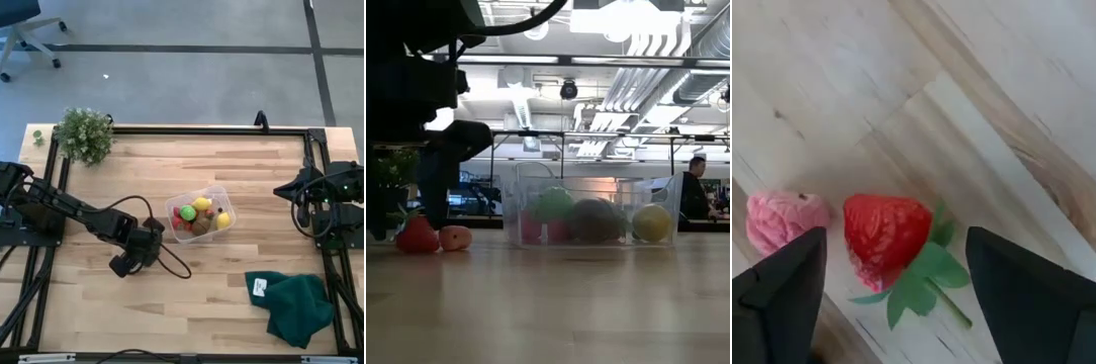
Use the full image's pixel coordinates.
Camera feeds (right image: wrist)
(1) distance left right from fingers to the small pink fruit at x=787, y=220, in cm? A rough figure will do.
Solution: left: 4 cm
(2) Tell me the horizontal and vertical moves to align the end effector with the toy strawberry at x=886, y=237. Give it in cm. A rough figure will do.
Solution: left: 1 cm, then up: 1 cm
(3) in gripper frame, up/down to the small pink fruit at x=787, y=220, in cm? A rough figure will do.
Solution: up: 1 cm
